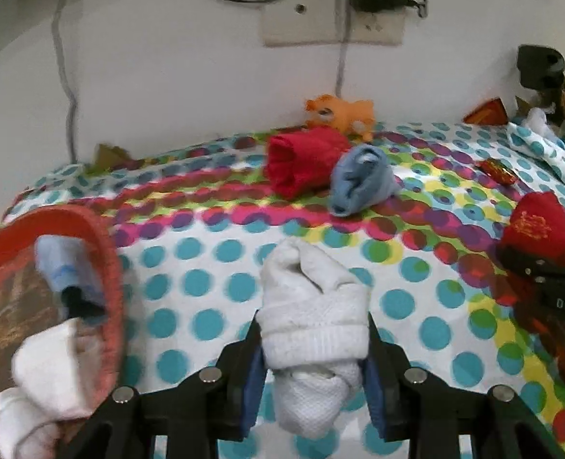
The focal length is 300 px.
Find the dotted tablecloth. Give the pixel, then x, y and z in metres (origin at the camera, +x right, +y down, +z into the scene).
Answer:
(201, 253), at (-0.065, 0.019, 0.230)

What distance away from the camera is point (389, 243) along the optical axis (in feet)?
0.728

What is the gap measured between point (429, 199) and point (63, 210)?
1.170ft

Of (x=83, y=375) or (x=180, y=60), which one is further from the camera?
(x=180, y=60)

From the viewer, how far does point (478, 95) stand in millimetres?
344

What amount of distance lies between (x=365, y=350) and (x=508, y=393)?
49 mm

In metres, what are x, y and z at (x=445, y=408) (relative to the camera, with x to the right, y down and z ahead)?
(0.039, 0.045, 0.055)

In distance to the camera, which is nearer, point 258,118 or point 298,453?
point 298,453

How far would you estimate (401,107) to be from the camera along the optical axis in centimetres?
35.9

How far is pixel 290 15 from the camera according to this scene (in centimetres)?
26.4

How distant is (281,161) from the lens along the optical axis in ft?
0.833

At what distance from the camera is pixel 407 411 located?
0.062 meters

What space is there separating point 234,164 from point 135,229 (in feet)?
0.416

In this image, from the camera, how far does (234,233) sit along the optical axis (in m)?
0.244

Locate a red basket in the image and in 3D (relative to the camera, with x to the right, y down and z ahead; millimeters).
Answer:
[111, 273], at (-115, 28, 174)

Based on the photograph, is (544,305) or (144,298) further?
(144,298)

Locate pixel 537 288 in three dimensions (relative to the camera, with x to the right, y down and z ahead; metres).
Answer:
(0.149, 0.034, 0.125)

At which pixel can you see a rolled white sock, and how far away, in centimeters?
[312, 292], 10.2 centimeters

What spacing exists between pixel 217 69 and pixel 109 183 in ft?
0.613

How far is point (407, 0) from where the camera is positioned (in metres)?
0.235
